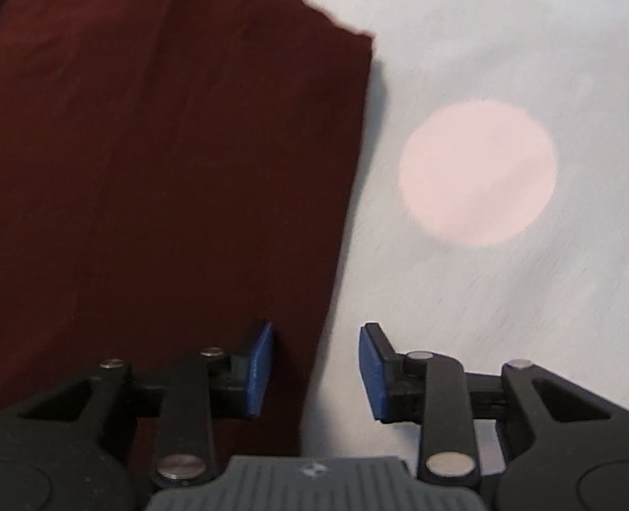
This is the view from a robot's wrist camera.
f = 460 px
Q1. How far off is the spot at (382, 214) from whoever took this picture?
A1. 18.7 centimetres.

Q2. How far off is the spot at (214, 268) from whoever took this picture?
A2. 18.2 centimetres.

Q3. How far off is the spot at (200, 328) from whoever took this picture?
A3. 17.6 centimetres.

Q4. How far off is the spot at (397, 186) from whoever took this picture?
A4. 18.9 centimetres.

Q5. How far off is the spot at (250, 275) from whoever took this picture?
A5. 17.8 centimetres.

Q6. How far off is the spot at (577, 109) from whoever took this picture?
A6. 18.9 centimetres.

